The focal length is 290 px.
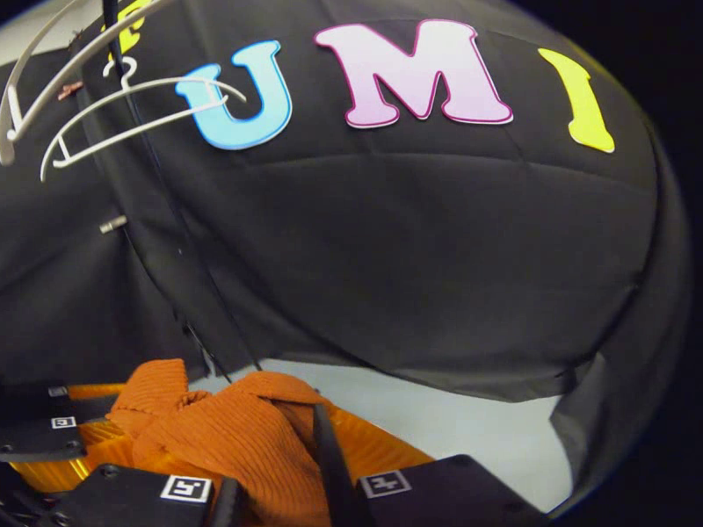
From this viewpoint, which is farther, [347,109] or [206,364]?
[206,364]

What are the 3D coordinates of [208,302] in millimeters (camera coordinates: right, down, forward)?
(-543, 170, 962)

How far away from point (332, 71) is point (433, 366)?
3.273 feet

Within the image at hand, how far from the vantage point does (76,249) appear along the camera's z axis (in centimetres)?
59.2

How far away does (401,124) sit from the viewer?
1.628 feet

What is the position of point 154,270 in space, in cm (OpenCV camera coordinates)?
(-74.1, 2.0, 87.0)

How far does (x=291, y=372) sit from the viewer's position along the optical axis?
1096mm

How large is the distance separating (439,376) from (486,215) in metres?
0.669

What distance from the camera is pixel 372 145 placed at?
0.539m

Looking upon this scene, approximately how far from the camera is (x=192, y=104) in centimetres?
52.1

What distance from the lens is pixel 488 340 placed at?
75.6 cm

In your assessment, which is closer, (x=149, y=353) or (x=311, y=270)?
(x=311, y=270)

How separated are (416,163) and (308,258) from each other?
402 mm

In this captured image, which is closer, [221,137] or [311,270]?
[221,137]

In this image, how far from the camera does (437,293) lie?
2.340ft

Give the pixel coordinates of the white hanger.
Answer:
(133,114)

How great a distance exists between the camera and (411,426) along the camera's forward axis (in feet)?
2.761

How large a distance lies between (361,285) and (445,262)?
0.787 ft
